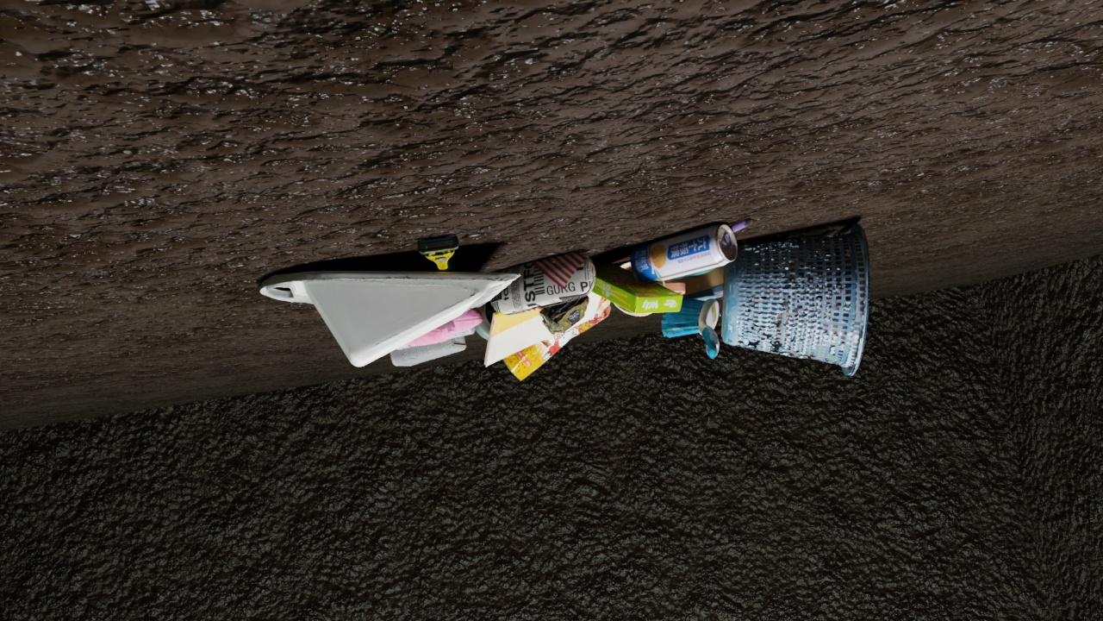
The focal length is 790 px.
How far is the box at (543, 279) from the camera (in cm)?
106.9
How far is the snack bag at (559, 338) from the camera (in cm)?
133.6
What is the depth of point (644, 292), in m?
1.198
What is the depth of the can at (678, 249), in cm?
103.9
